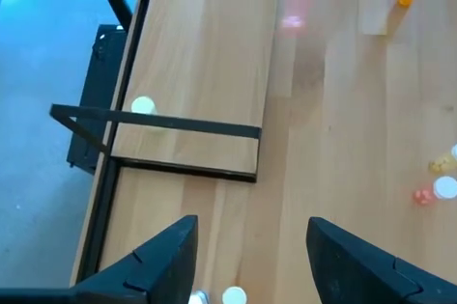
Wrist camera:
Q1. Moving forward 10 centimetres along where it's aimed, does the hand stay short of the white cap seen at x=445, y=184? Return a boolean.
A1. True

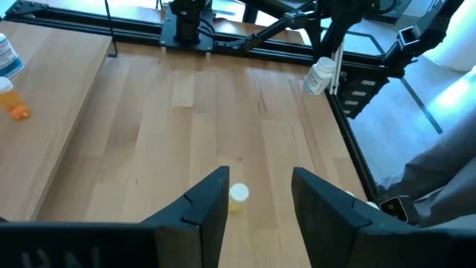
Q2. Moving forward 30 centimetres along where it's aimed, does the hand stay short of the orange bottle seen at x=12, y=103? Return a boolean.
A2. False

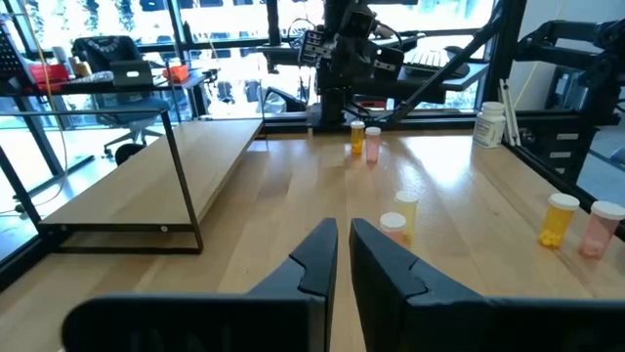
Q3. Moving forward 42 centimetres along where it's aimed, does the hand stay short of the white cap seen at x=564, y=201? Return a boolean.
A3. False

